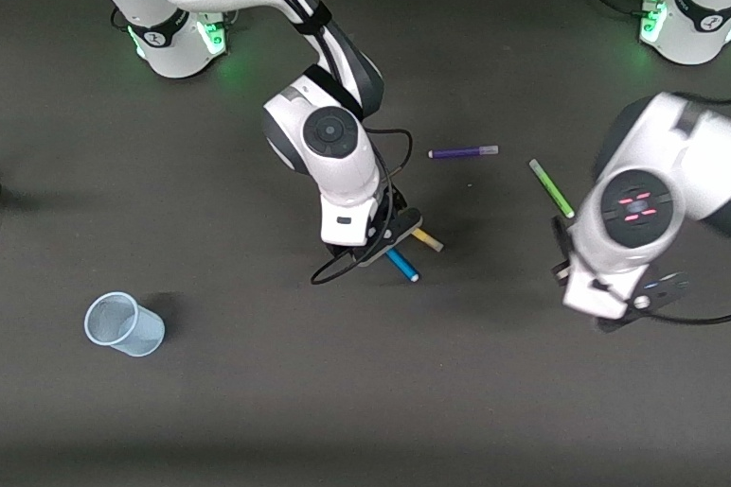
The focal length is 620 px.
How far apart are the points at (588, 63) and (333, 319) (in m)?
0.712
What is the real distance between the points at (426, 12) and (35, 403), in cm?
103.7
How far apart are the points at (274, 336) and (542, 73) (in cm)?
72.6
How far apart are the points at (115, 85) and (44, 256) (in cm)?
38.0
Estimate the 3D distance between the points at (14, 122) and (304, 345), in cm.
77.5
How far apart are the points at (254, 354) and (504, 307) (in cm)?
43.9
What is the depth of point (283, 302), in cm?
109.3
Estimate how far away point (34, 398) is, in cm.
104.8
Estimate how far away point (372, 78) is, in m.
0.833
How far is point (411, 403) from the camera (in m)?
1.023
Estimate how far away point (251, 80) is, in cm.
126.0
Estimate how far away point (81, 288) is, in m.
1.112
